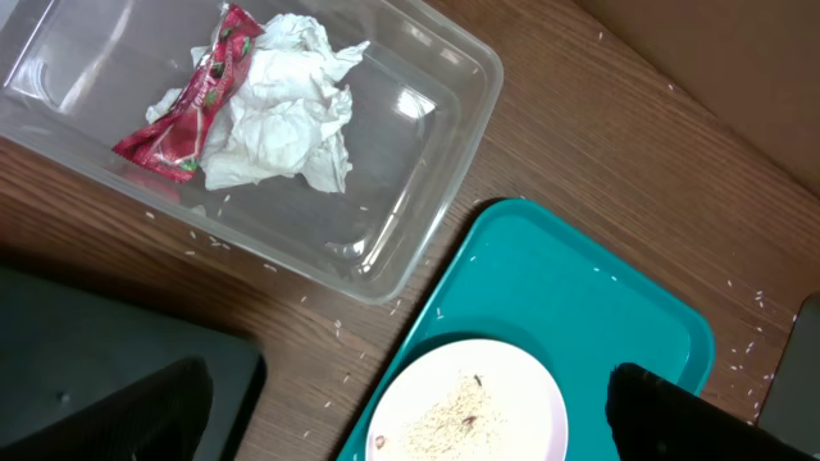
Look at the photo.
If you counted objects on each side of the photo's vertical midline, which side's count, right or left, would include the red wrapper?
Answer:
left
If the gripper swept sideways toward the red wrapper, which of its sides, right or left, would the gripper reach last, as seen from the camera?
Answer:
left
